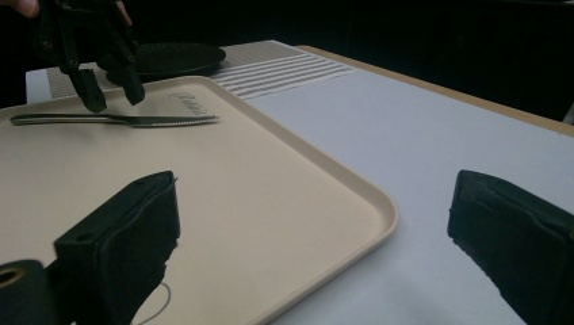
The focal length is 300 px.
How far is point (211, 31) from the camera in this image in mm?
767

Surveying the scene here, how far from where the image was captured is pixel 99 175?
0.26m

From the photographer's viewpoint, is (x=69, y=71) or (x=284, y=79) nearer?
(x=69, y=71)

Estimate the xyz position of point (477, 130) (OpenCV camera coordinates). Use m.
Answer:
(0.229, -0.038, 0.352)

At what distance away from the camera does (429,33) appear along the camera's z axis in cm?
111.4

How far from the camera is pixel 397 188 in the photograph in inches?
10.04

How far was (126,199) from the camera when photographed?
0.07m

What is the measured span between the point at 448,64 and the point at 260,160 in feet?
3.75

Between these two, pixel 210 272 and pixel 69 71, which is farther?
pixel 69 71

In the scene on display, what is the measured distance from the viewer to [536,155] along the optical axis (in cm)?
30.8

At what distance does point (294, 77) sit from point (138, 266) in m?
0.46

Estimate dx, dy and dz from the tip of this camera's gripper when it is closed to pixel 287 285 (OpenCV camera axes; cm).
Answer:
(-0.8, 6.6, 6.1)

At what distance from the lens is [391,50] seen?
47.49 inches

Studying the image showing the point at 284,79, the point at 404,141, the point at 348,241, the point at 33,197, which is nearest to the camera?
the point at 348,241

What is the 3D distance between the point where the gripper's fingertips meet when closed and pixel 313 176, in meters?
0.15

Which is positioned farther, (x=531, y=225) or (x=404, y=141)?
(x=404, y=141)

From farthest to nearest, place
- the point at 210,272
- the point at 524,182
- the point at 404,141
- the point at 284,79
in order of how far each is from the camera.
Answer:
1. the point at 284,79
2. the point at 404,141
3. the point at 524,182
4. the point at 210,272

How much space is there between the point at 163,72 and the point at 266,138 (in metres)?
0.28

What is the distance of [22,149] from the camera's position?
28.6cm

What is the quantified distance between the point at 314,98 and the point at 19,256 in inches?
13.84

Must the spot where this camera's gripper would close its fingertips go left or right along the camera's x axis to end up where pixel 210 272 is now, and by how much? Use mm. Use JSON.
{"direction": "left", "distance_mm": 55}

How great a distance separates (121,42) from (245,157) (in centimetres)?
19.5

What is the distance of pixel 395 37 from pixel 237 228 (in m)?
1.21

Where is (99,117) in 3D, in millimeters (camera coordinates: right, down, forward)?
(-219, -53, 343)

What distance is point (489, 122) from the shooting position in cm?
37.1

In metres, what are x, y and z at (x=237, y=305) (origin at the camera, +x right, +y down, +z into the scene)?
(-0.027, 0.079, 0.162)

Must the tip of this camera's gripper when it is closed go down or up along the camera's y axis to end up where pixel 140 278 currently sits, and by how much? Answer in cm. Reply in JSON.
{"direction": "down", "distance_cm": 2.0}
